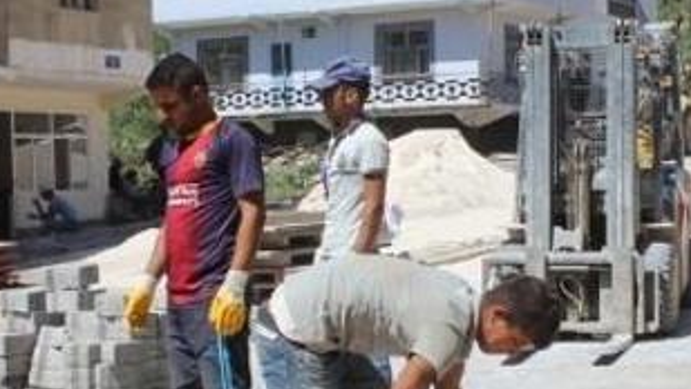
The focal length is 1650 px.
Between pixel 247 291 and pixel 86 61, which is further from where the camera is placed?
pixel 86 61

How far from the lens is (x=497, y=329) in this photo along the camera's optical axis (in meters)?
4.73

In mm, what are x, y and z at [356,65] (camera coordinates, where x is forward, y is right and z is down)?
(7353, 50, -571)

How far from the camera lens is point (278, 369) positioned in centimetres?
517

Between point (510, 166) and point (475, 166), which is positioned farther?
point (510, 166)

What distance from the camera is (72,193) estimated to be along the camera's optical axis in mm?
33669

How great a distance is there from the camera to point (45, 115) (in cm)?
3300

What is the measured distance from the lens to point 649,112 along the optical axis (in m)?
13.3

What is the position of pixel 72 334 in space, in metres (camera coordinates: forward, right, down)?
(7.44, -1.22, 0.63)

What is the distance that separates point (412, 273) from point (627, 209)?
7712 millimetres

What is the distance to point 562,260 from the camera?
12.8 meters

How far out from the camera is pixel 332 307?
504 cm

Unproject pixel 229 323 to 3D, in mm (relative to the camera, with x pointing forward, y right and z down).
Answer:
(6113, -430, 476)

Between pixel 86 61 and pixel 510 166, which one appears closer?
pixel 86 61

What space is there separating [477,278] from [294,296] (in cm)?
1504

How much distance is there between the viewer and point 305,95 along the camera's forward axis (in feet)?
165

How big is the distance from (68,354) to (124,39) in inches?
1036

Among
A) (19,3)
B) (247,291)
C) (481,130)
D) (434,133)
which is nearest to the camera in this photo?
(247,291)

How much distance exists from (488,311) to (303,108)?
4539 cm

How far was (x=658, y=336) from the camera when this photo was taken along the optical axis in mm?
13009

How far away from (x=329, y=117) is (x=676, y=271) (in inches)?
260

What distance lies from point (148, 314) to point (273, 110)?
143 ft

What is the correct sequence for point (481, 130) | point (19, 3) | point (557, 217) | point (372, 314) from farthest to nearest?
point (481, 130) > point (19, 3) > point (557, 217) > point (372, 314)
